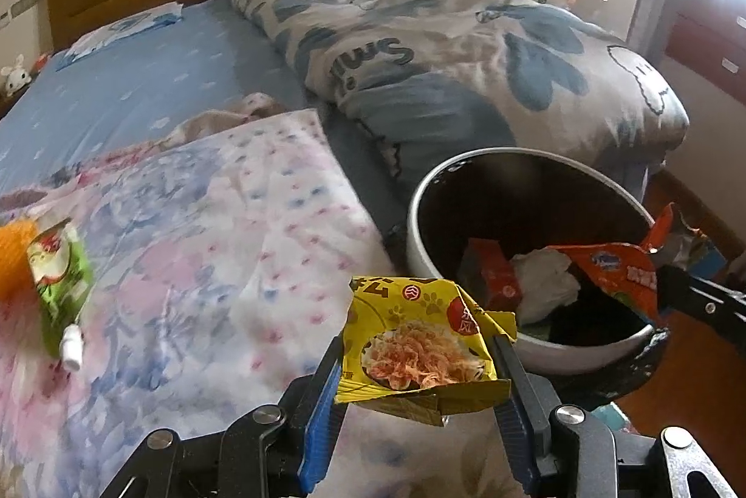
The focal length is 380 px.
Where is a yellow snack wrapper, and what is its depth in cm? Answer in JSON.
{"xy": [416, 356], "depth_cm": 10.2}
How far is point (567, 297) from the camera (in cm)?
31.7
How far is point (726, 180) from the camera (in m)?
1.120
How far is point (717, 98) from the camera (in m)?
1.020
